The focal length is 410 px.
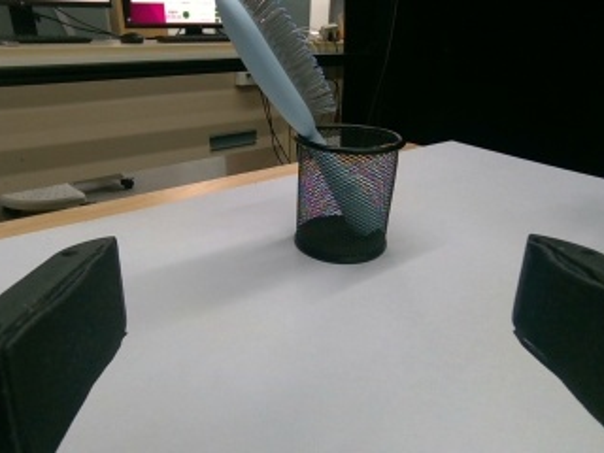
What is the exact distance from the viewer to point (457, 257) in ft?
1.193

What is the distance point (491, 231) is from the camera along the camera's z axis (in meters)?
0.412

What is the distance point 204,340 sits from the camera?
0.254 meters

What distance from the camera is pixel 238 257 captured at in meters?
0.349

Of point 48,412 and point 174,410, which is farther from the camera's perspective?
point 174,410

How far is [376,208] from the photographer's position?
33.7 cm

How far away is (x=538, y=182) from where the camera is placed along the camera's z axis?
55.0 cm

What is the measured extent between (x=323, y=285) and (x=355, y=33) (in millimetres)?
1415

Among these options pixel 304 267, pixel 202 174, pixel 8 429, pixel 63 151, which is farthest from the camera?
pixel 202 174

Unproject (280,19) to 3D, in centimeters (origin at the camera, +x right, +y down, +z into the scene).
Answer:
(-1.5, -13.7, 27.1)

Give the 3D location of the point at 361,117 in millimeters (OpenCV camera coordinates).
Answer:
(226, -419, 1600)

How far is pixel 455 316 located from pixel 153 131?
54.58 inches

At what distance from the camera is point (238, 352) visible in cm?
24.7

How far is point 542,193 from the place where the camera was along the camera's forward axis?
1.682 ft

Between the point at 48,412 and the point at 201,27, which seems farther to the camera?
the point at 201,27

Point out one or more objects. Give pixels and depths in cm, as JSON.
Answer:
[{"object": "cup", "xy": [346, 193], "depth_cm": 32.2}]

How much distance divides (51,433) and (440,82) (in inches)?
68.44

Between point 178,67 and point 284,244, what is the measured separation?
91.8cm
